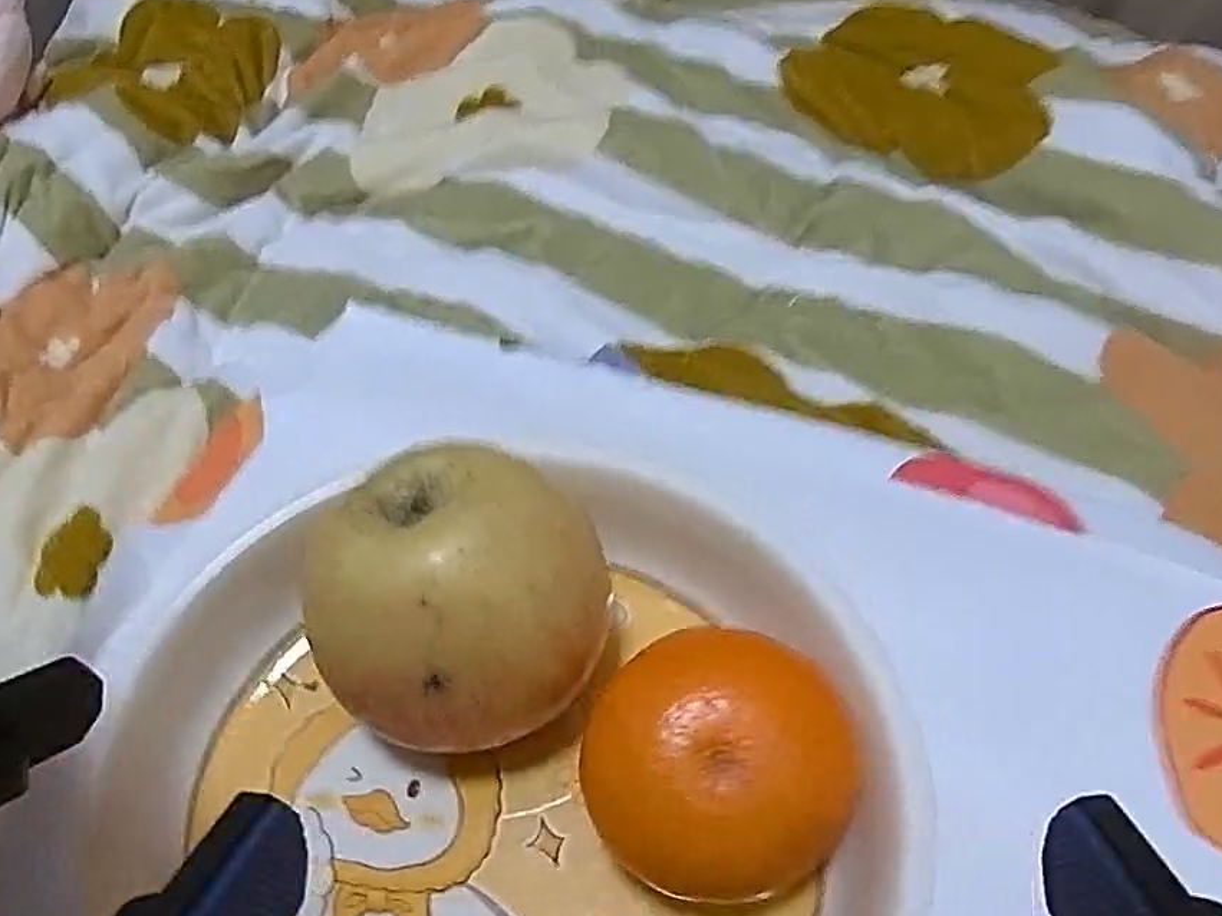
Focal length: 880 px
Keeping the orange @ <723, 761> visible while masking the apple, from which side of the image should a card slide in: left or right?
Left

In the camera image, which way should you move to go from the orange @ <723, 761> toward the apple, right or left?
Left

Should a centred tool travel towards or away from the right side of the frame to grab the white fruit-print cloth @ <1096, 722>?
Towards

Suppose the plate @ <888, 708> and a cup placed at the exact middle of the image trade positions. Which way does the plate @ <888, 708> travel, right or left?
Left

